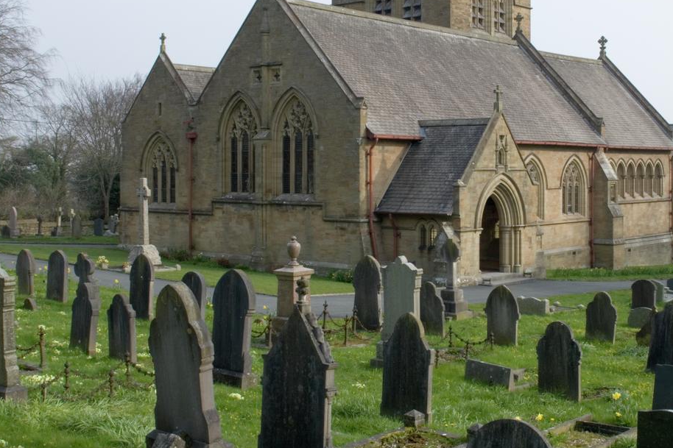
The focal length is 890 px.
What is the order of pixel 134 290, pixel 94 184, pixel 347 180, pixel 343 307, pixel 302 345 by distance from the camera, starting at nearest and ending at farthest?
pixel 302 345 → pixel 134 290 → pixel 343 307 → pixel 347 180 → pixel 94 184

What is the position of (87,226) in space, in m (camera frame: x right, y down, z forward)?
(-13.83, 0.12, 51.44)

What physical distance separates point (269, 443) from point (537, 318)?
12.5 m

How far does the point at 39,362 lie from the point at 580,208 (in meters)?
24.9

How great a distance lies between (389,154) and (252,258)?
18.9 feet

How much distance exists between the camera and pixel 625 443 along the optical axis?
9467 mm

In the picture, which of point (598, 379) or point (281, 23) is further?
point (281, 23)

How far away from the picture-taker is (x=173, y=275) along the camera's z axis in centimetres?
2560

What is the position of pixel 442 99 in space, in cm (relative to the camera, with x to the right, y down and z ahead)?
(364, -427, 3027)

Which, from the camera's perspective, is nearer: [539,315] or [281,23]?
[539,315]

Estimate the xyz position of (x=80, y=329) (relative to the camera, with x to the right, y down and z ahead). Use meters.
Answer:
(-3.76, 1.56, 13.70)

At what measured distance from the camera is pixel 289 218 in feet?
93.8

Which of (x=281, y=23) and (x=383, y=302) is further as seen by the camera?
(x=281, y=23)

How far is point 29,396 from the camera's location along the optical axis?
10.5 metres

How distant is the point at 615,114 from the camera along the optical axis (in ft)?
126

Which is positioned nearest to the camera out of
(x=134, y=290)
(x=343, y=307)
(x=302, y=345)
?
(x=302, y=345)

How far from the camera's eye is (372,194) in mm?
26869

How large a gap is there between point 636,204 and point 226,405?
1191 inches

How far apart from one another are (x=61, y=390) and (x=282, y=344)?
4.27m

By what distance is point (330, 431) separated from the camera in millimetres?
7620

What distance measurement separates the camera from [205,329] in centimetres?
863

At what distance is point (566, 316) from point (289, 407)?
13412 millimetres

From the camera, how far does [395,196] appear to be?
1052 inches
